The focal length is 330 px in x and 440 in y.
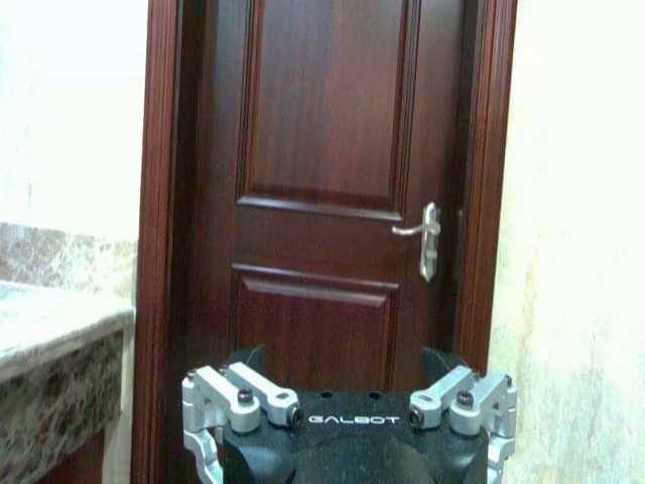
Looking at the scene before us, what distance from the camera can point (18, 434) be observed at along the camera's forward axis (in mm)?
539

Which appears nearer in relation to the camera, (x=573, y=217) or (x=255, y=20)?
(x=573, y=217)

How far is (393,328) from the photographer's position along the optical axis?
85.5 cm

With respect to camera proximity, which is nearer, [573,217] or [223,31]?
[573,217]

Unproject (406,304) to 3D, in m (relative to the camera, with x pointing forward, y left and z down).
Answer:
(0.850, -0.203, 0.114)

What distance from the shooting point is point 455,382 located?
0.461 ft

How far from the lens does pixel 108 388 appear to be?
73.5 cm

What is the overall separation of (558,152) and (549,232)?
0.440ft

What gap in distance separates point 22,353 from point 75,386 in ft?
0.550

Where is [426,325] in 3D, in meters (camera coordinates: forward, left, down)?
(0.848, -0.254, 0.155)

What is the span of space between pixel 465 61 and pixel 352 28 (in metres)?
0.288

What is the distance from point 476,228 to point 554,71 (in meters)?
0.316

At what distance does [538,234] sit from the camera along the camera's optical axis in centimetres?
73.2

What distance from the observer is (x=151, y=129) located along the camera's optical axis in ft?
2.477

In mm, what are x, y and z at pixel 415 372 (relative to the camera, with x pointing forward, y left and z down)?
(852, -227, 248)

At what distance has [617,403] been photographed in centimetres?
73.1

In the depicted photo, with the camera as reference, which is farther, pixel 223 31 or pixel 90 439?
pixel 223 31

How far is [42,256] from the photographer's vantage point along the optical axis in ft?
2.547

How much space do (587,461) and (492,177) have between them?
52.8 cm

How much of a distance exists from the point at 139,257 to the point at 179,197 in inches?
5.53

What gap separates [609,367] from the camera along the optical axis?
731 millimetres
